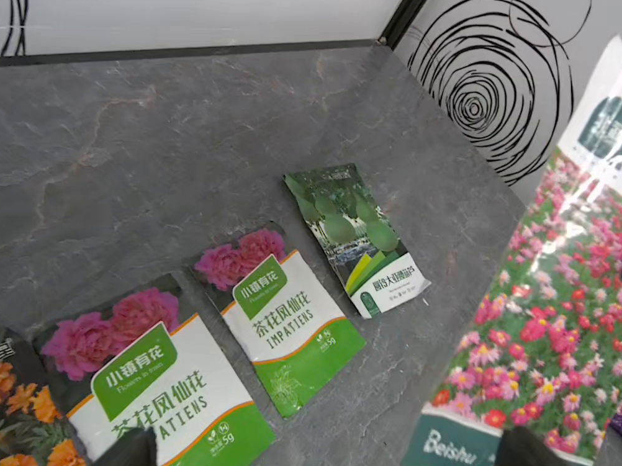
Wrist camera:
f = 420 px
> Which way to the green-white packet at pixel [364, 247] from the tool tip, left or right? Format: JSON
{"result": "right"}
> Compute the lateral displacement of the red-pink flower-field packet at pixel [558, 332] from the center of the fingertips. Answer in centimetres. Round it. Format: JSON Positive means left.
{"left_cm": -10}
> How far must you still advance to be level with the green-white packet at pixel [364, 247]? Answer in centimetres. Round it. Format: JSON
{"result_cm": 33}
> Would the red-pink flower-field packet at pixel [558, 332] remain out ahead of the end effector after it moves 5 cm forward? Format: JSON
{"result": true}
